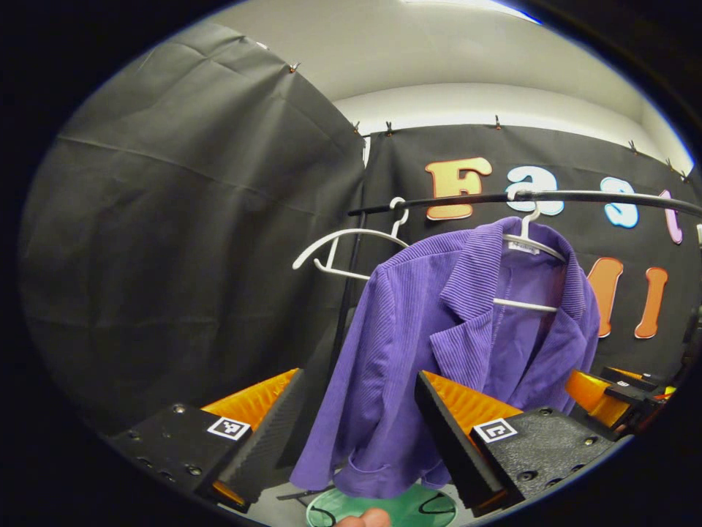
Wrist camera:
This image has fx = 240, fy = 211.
Query: depth of the purple jacket @ <453, 344>
Measure in centimetres. Write "n/a" for anything that's not in the picture.
Result: Roughly 22.6cm.
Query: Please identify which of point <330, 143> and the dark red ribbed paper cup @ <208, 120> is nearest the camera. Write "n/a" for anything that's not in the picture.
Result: n/a
Query: farther from camera: point <238, 126> or point <463, 213>?
Result: Point <463, 213>.
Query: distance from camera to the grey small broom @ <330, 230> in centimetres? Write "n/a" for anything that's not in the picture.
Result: n/a
